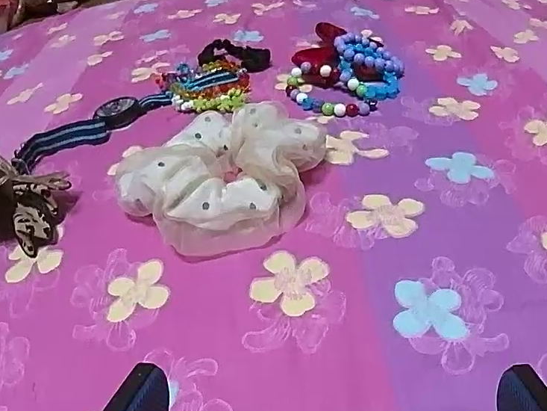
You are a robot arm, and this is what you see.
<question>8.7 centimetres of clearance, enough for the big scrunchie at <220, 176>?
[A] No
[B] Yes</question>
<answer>[A]</answer>
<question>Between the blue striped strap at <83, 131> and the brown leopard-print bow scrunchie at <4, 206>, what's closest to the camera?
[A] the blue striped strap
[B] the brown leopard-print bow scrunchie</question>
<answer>[B]</answer>
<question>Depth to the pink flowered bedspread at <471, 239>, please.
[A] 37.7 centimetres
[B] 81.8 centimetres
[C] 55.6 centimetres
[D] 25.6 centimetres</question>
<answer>[D]</answer>
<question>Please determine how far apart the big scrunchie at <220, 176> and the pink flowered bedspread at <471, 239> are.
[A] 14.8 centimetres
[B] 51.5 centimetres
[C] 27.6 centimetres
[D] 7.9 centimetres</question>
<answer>[A]</answer>
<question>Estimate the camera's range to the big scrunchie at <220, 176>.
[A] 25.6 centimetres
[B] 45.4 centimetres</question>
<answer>[A]</answer>
